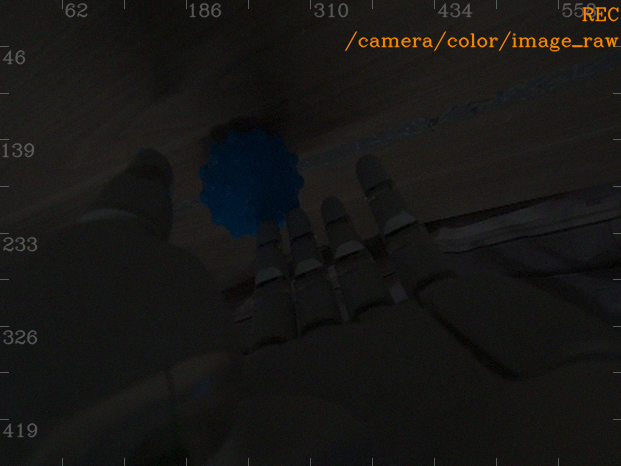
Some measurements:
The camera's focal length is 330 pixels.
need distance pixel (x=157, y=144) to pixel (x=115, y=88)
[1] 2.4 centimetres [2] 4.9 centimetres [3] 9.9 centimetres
2
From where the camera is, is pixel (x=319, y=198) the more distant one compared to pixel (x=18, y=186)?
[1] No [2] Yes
2
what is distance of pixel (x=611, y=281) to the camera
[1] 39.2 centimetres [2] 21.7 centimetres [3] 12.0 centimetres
1
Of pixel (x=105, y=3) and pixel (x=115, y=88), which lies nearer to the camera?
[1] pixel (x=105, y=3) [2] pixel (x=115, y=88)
1
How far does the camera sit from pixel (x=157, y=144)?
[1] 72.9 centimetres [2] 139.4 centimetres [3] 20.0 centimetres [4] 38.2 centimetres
3
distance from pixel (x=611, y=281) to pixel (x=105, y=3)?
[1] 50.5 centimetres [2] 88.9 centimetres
1
